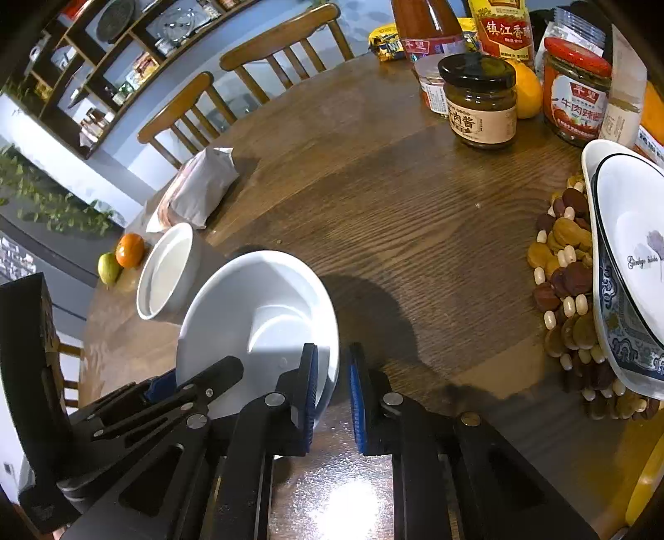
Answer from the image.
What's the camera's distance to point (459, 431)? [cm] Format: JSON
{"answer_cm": 6.2}

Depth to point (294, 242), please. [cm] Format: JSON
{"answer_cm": 20.6}

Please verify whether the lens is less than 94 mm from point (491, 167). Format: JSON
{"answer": false}

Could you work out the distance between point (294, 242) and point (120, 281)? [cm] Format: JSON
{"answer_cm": 44.3}

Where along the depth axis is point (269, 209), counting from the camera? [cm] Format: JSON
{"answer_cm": 23.9}

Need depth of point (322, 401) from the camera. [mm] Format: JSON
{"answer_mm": 100}

